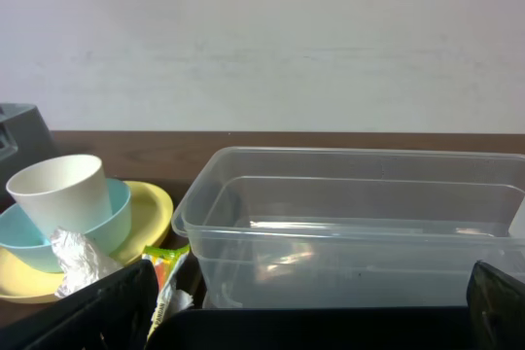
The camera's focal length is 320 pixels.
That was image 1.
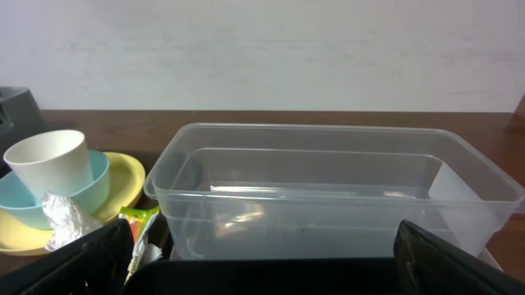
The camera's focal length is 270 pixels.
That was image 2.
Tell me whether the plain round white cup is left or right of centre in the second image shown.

left

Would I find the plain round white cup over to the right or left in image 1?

left

